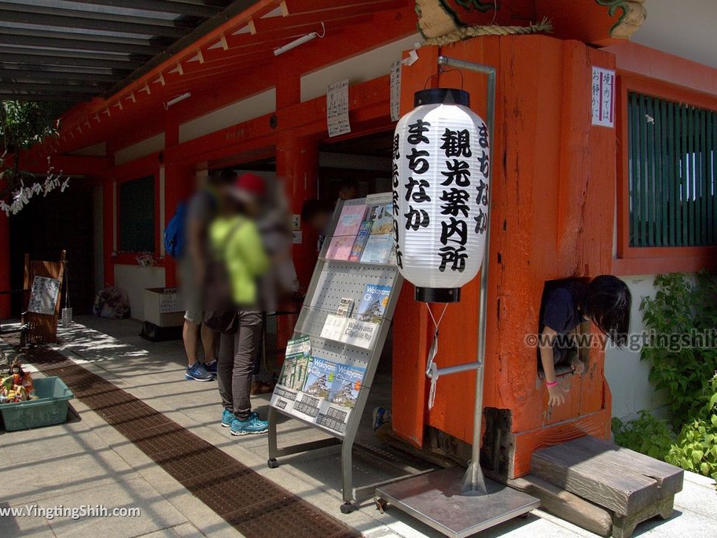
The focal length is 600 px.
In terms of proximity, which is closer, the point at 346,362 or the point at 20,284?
the point at 346,362

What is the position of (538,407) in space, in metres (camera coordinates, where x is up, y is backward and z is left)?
(-0.84, -3.61, -1.10)

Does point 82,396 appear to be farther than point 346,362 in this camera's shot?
Yes

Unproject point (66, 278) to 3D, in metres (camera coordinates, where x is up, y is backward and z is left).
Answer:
(-0.15, -9.35, 4.51)

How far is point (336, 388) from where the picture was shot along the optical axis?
3.62 m

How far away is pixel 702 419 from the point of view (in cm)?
461

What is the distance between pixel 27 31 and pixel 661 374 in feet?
21.4

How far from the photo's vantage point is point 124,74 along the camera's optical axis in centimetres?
738

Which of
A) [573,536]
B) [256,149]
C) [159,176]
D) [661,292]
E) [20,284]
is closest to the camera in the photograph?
[573,536]

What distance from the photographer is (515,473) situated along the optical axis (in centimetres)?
348

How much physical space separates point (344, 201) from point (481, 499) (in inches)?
88.1

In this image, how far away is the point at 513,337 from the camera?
3.52 m

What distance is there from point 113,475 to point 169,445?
533 mm

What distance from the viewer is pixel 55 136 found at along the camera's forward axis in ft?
27.3

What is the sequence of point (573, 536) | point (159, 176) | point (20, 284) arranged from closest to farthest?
point (573, 536) < point (159, 176) < point (20, 284)

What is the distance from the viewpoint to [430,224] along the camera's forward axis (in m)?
2.99

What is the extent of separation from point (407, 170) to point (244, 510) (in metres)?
2.10

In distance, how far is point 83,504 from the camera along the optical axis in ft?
11.6

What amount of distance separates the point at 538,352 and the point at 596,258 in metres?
0.77

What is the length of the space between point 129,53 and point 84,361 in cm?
367

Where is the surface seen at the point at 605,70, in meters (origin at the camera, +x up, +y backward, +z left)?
(1.28, -3.81, -1.59)

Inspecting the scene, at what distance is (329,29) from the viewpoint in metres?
5.78

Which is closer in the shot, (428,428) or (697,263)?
(428,428)
